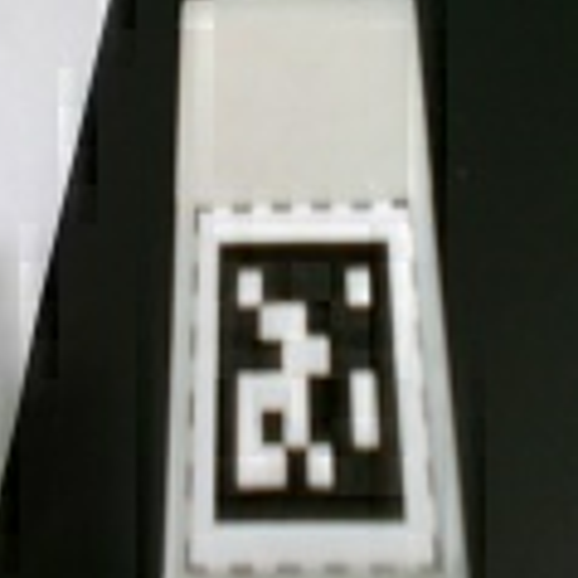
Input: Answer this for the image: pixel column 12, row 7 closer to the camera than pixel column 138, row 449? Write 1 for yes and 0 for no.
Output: 0
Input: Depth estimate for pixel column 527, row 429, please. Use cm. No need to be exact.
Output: 19 cm
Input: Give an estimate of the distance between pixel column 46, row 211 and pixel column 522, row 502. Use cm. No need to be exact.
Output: 13 cm
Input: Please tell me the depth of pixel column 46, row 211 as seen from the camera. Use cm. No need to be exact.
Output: 20 cm
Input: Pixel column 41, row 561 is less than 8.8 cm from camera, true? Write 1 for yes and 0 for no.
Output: 0
